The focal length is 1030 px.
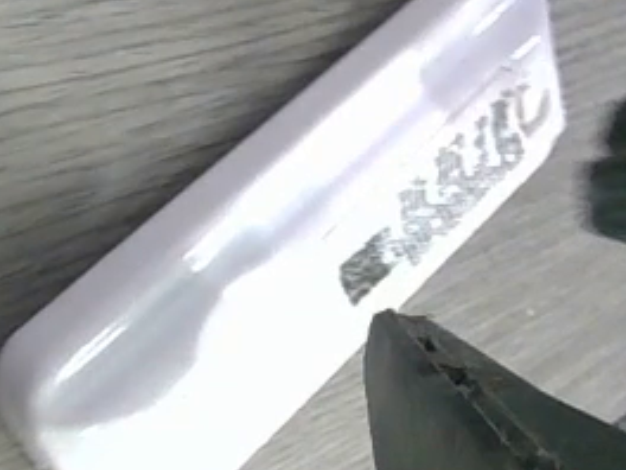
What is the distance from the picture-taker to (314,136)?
0.575ft

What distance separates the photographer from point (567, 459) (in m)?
0.09

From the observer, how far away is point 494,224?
0.832ft

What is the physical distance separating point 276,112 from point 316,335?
0.04m

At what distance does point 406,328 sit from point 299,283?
0.132 ft

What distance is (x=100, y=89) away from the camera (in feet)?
0.52

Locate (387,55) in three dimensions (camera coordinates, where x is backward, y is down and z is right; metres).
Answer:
(-0.187, -0.032, 0.013)

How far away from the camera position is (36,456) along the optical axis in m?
0.16

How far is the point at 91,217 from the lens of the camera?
16.5 centimetres

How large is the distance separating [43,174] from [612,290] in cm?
20.1

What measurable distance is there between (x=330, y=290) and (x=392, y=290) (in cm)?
1.7

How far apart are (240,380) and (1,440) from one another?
0.04 m

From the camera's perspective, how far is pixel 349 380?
9.05 inches

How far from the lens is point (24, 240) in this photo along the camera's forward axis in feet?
0.52

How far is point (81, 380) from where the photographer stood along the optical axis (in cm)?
15.1

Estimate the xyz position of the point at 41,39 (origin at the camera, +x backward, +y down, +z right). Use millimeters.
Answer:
(-148, -29, -41)

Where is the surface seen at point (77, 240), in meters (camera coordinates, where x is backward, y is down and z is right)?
(-0.164, 0.001, -0.039)
